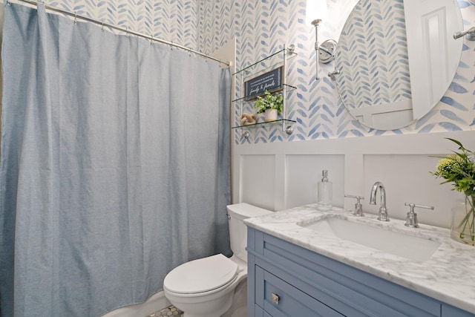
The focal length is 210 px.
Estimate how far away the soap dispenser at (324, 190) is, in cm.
110.2
